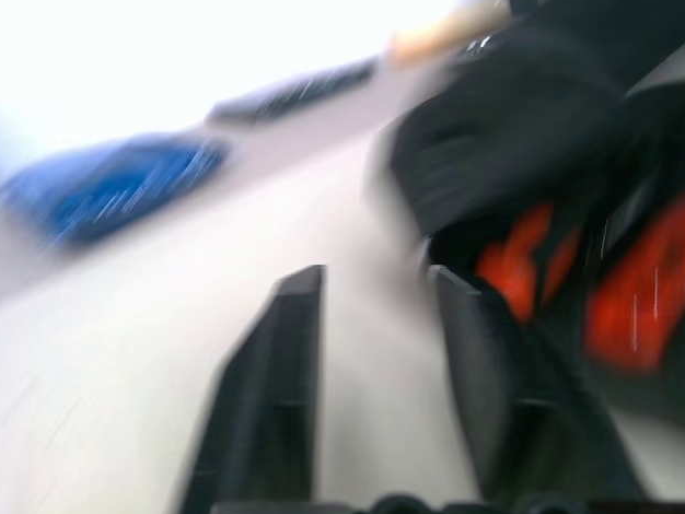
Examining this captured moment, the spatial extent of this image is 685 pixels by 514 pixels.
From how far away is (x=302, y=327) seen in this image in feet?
0.24

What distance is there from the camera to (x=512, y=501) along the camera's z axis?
7.9cm

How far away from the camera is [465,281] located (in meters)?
0.10

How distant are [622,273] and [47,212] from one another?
1.163 feet

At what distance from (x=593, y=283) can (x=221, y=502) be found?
11.8cm

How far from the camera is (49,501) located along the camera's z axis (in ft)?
0.41

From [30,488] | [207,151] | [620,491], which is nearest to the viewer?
[620,491]

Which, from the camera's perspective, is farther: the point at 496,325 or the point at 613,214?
the point at 613,214

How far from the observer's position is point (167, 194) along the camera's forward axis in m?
0.34

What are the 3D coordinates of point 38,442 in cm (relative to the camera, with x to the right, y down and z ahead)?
(-10.4, 6.4, 14.7)

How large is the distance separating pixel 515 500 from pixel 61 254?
1.043 feet

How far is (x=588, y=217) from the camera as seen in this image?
131 mm

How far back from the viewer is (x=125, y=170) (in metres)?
0.33

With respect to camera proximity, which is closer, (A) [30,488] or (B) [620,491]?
(B) [620,491]

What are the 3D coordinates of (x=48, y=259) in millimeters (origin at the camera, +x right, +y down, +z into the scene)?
(-200, 2, 293)

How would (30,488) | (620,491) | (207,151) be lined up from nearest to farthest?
(620,491)
(30,488)
(207,151)

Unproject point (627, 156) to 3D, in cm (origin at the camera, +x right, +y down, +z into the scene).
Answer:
(8.5, -3.0, 12.7)

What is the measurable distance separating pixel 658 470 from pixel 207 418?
0.319 ft

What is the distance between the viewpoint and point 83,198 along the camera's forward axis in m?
0.31

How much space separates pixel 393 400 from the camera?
11.4 cm

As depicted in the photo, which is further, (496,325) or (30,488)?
(30,488)

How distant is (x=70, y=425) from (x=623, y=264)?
18.8 cm

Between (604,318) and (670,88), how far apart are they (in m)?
0.07
